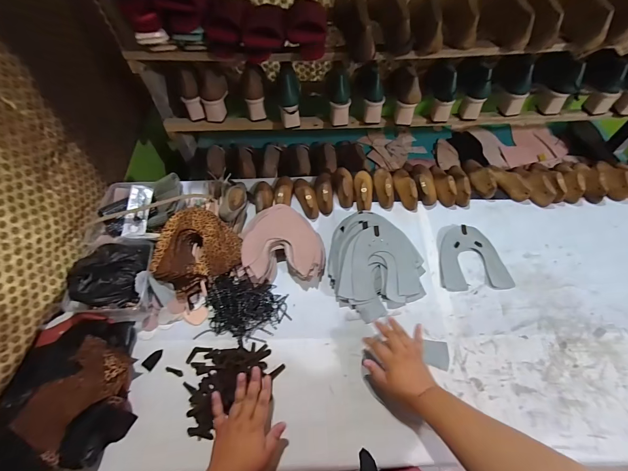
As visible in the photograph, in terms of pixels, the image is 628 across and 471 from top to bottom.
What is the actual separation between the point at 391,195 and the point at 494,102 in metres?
0.435

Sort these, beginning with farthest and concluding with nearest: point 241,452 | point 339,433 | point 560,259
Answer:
point 560,259
point 339,433
point 241,452

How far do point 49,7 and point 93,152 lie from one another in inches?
12.90

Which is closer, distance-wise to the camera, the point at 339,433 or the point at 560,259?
the point at 339,433

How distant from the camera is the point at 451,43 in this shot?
2.270 feet

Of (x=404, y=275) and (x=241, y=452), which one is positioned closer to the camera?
(x=241, y=452)

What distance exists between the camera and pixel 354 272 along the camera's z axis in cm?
68.5

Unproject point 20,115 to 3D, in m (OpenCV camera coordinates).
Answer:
(-0.591, -0.241, 0.613)

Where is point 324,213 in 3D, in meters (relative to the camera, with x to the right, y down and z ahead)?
(0.028, -0.061, 0.823)

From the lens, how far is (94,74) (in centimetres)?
85.4

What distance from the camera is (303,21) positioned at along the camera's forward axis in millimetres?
634

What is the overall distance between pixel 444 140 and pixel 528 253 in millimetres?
594

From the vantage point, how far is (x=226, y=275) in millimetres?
701

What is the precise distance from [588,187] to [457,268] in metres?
0.440

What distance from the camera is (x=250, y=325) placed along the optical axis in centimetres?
65.9

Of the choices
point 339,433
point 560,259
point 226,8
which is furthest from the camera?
point 560,259

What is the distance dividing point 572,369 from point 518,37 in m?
0.706

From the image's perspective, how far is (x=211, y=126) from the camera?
884mm

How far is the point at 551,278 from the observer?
0.716 meters

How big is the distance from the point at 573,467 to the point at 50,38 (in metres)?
1.210

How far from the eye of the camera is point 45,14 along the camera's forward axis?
2.277ft

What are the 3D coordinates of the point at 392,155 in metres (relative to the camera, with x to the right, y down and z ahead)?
(0.294, -0.301, 1.145)

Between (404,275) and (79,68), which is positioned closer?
(404,275)
